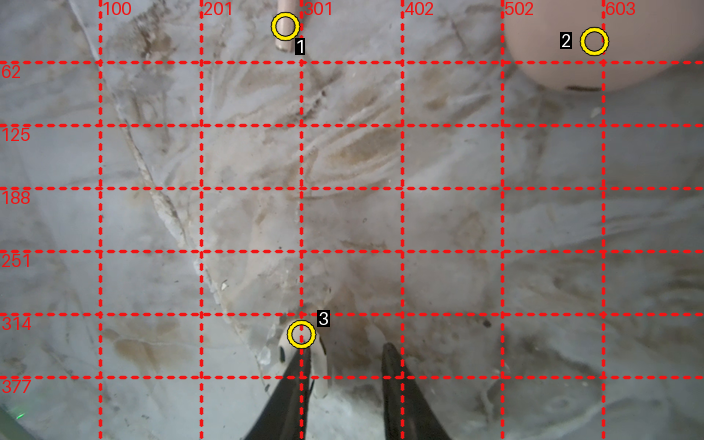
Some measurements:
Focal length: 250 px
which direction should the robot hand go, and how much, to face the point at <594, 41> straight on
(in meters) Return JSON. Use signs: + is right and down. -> {"right_m": 0.065, "down_m": -0.097}
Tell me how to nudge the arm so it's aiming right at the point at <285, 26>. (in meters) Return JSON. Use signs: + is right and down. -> {"right_m": -0.022, "down_m": -0.106}
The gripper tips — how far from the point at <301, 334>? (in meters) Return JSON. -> {"value_m": 0.023}
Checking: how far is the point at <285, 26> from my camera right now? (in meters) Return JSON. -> {"value_m": 0.094}
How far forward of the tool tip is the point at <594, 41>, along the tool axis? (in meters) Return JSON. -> {"value_m": 0.013}
